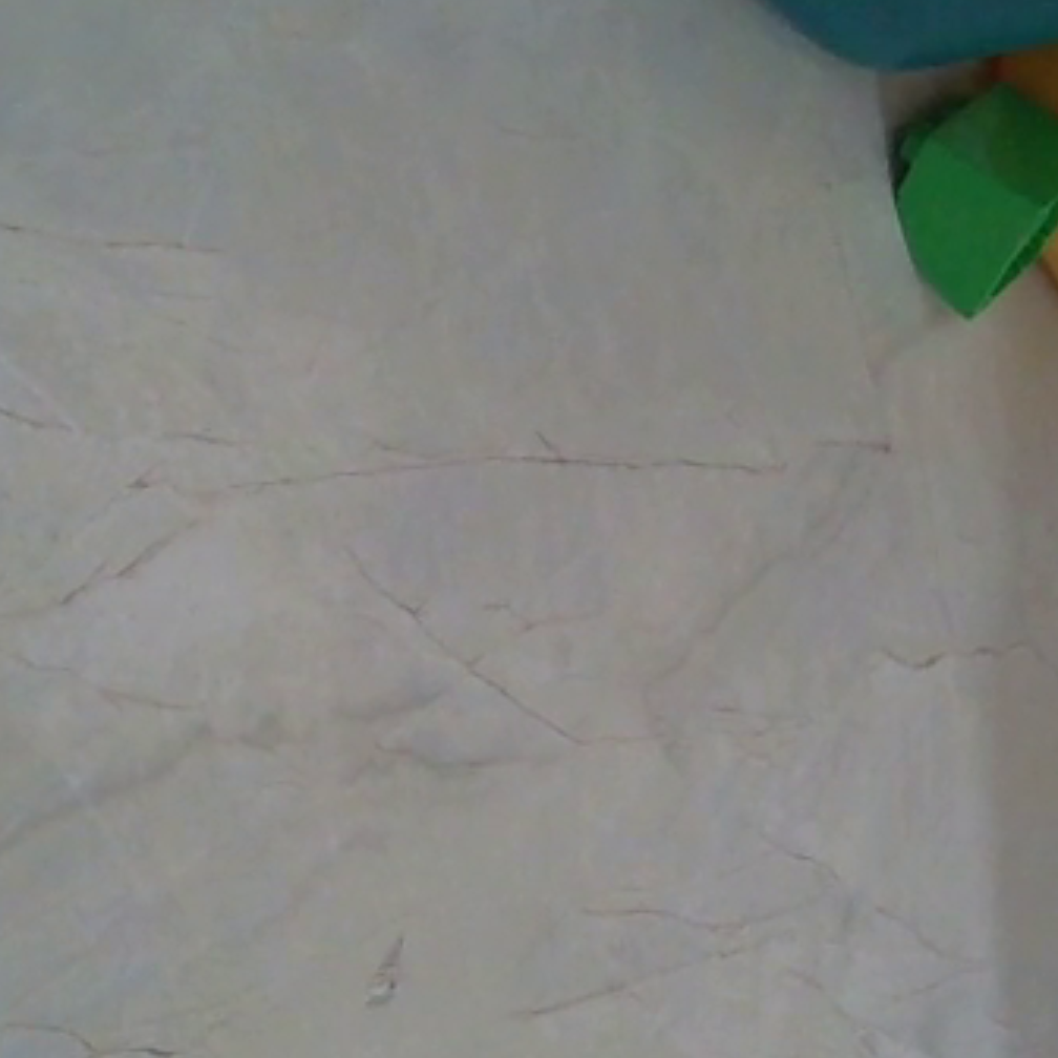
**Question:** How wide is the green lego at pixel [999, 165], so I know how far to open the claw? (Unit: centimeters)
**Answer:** 4

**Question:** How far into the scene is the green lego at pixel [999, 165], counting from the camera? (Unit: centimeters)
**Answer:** 26

